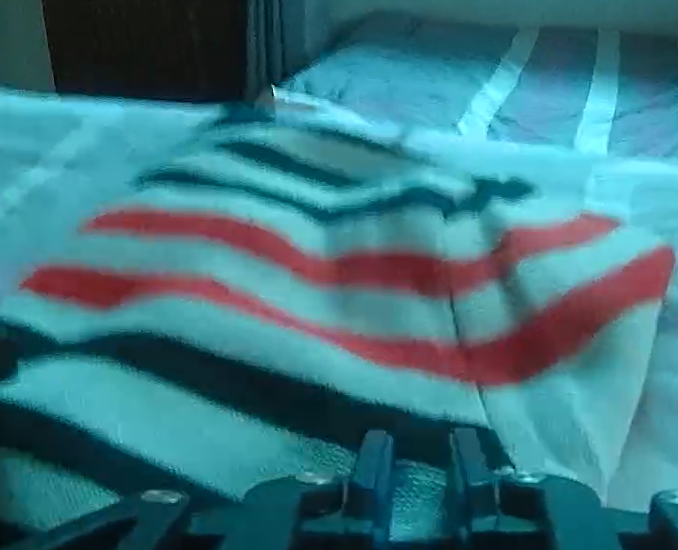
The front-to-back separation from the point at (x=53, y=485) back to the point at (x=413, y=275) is 81 millimetres.
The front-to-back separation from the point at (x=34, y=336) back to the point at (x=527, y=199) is 65 millimetres.
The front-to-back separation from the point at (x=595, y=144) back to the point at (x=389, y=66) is 346 millimetres.
